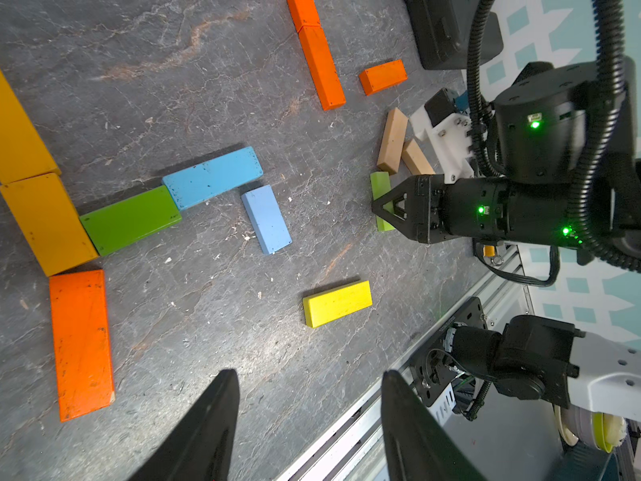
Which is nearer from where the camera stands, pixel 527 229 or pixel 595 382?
pixel 527 229

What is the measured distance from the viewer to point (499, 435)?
19.56 inches

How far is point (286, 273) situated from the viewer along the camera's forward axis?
28.3 centimetres

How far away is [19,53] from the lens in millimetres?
174

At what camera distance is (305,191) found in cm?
30.5

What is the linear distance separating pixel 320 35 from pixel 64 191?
0.993 feet

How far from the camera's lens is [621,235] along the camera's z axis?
0.625 feet

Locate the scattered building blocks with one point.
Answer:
(213,177)

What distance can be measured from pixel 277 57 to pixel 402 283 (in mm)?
314

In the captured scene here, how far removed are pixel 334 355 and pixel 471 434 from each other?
311 mm

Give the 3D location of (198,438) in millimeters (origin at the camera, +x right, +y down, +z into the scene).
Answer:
(-31, 46, 67)

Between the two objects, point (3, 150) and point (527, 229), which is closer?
point (3, 150)

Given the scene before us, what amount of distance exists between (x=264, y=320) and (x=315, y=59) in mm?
283

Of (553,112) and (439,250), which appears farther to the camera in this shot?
(439,250)

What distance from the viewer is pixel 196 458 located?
2.60 inches

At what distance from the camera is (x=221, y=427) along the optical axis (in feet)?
0.273

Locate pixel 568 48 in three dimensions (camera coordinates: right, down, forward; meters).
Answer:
(0.410, -0.298, 0.457)

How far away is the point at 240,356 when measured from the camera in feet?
0.817
